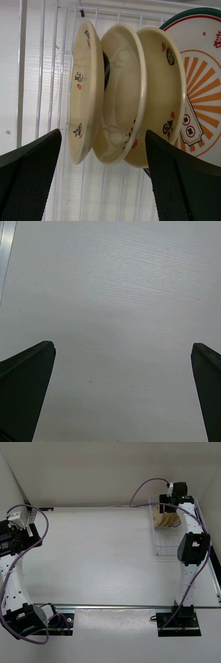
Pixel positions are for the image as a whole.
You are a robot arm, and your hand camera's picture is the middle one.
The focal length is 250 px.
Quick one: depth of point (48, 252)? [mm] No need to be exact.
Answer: 382 mm
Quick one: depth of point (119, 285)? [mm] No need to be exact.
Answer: 389 mm
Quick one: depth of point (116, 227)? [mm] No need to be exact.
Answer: 385 mm
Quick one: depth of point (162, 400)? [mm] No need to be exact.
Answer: 400 mm
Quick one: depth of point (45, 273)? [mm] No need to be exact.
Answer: 384 mm
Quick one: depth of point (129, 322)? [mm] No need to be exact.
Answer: 392 mm
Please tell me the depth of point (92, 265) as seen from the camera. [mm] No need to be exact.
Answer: 386 mm
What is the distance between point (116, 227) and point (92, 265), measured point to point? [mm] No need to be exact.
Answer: 71 mm
